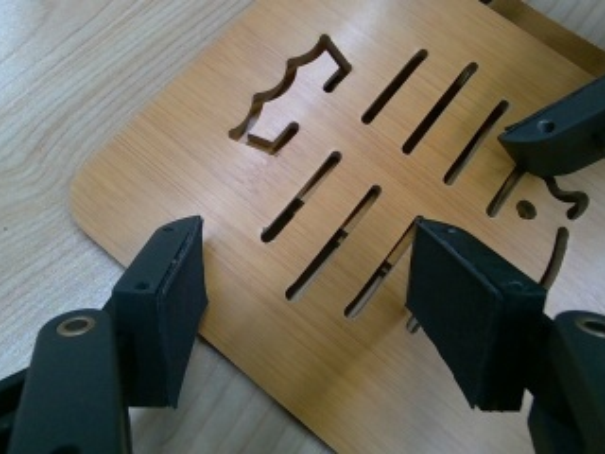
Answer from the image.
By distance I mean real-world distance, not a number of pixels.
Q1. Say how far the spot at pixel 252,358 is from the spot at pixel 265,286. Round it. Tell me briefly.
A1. They're about 2 cm apart.

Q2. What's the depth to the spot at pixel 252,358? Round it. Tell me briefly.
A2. Close to 11 cm.

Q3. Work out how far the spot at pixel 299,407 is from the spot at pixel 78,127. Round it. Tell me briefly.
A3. ~10 cm

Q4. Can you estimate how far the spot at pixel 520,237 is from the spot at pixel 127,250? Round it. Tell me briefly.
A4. approx 11 cm

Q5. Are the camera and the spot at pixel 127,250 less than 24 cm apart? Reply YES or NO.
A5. YES

